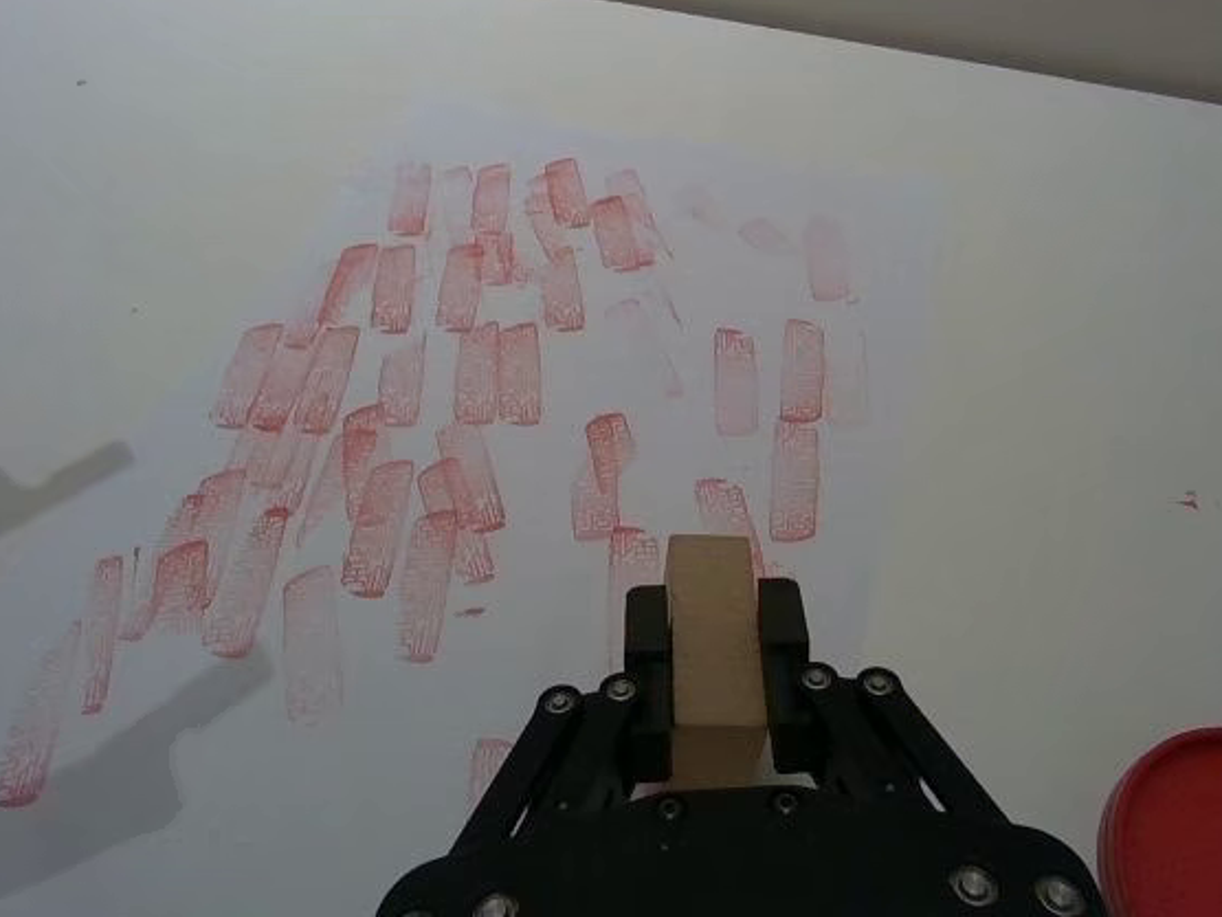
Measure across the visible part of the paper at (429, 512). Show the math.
True size ≈ 22.9 cm
Endpoints: (63, 509), (885, 517)
Size in the image = sqrt((885 - 63)^2 + (517 - 509)^2) = 822 px
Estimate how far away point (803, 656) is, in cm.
16.0
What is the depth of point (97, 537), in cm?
23.3
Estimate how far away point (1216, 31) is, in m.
0.351
